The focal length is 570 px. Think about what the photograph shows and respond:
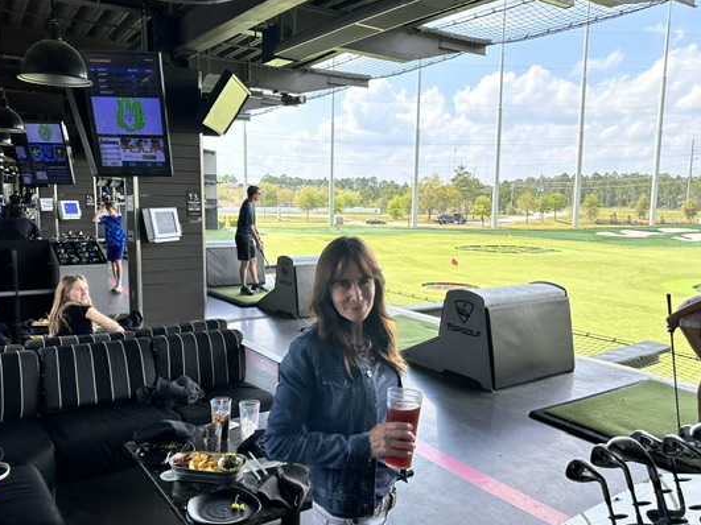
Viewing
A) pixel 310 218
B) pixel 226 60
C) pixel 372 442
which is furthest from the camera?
pixel 310 218

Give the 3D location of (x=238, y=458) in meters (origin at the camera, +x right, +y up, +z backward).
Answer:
(-0.48, -0.83, -2.39)

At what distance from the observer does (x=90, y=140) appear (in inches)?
205

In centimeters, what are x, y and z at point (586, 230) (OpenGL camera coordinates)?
(1028, 140, -2488)

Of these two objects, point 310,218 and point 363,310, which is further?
point 310,218

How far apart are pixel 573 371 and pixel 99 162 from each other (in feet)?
17.3

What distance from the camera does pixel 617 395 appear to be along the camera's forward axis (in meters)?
5.38

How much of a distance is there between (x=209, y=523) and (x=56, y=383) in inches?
93.0

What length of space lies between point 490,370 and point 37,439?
3.89 meters

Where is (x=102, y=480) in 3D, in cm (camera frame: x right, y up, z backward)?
(-161, -142, -364)

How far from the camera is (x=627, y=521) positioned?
1.31m

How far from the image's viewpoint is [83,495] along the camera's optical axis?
11.3ft

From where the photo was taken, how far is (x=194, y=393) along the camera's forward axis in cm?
408

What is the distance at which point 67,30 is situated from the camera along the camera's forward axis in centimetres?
794

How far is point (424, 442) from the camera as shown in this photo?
438 cm

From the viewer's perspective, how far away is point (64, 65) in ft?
14.3

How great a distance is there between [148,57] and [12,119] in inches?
154

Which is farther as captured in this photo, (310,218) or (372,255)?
(310,218)

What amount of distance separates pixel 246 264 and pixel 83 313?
5756 mm

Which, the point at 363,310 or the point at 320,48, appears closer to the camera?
the point at 363,310

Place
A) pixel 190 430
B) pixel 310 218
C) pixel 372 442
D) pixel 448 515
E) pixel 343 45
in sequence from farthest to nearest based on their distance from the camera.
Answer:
pixel 310 218
pixel 343 45
pixel 448 515
pixel 190 430
pixel 372 442

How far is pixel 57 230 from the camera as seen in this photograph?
1552 centimetres

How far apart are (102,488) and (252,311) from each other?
567 cm
